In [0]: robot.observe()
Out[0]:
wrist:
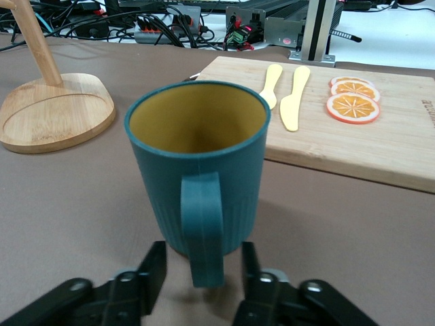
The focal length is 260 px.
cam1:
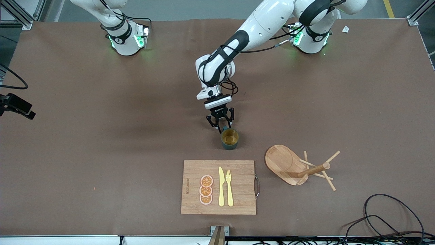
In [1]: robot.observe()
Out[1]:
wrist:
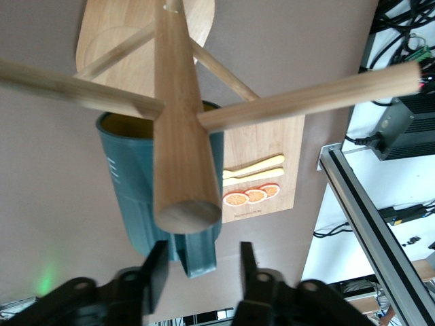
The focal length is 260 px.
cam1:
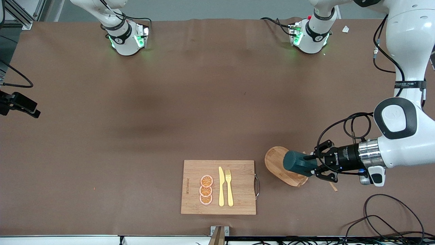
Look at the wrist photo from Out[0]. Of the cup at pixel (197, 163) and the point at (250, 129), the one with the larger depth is the point at (250, 129).
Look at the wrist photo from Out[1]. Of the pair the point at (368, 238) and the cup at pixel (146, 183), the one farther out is the point at (368, 238).
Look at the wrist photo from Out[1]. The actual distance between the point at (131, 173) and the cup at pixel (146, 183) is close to 0.010m.
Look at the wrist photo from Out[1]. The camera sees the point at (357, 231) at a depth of 0.427m.
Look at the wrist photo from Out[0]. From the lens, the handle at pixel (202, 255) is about 0.124m away.
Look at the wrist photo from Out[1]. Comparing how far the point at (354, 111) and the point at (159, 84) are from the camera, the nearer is the point at (159, 84).
